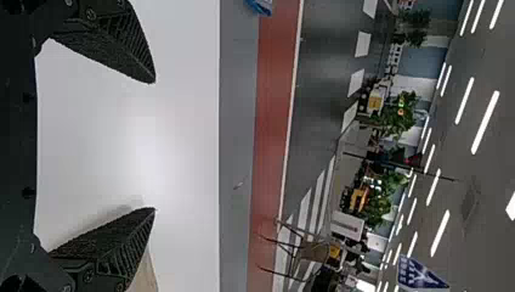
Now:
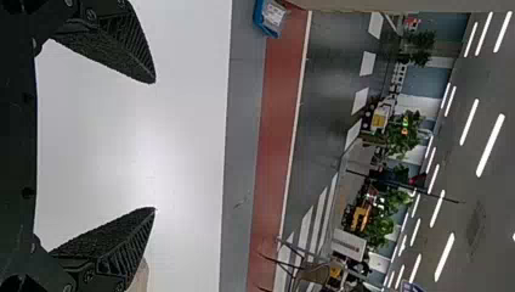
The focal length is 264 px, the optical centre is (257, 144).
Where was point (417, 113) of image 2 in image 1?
[413, 94]
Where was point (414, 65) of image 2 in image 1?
[410, 45]
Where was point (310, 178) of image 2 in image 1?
[307, 160]
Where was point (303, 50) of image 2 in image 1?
[296, 29]
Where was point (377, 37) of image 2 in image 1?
[371, 16]
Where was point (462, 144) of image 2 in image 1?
[457, 123]
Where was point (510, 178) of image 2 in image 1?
[504, 153]
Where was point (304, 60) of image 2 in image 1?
[298, 40]
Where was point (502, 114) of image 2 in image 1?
[497, 91]
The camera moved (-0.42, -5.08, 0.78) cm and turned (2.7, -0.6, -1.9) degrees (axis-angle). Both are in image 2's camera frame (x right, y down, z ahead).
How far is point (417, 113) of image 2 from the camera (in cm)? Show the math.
In image 1: (413, 94)
Lens distortion: small
Corrected for the turn = (413, 94) rotated by (-2.7, 0.6, 1.9) degrees = (417, 112)
Shift in y = 112 - 113 = -1 px, too small to triangulate
Depth ≈ 907.4 cm
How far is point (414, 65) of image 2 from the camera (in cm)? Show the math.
In image 1: (410, 45)
Lens distortion: small
Corrected for the turn = (410, 45) rotated by (-2.7, 0.6, 1.9) degrees = (414, 63)
Shift in y = 63 - 65 = -2 px, too small to triangulate
Depth ≈ 1138.5 cm
